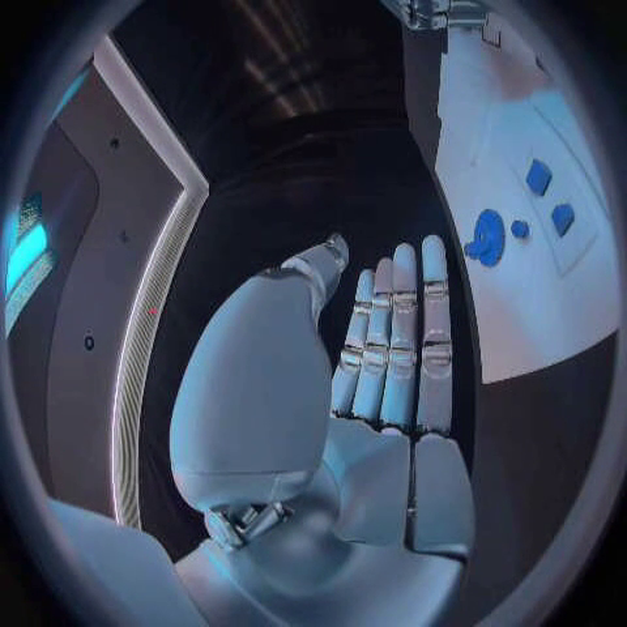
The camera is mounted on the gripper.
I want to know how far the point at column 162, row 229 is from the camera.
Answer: 108.4 cm
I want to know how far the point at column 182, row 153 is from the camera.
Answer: 106.5 cm
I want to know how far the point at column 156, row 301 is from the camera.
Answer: 110.2 cm
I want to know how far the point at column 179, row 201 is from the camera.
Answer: 116.8 cm
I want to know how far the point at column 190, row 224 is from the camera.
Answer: 128.1 cm
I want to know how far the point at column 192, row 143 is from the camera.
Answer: 107.2 cm
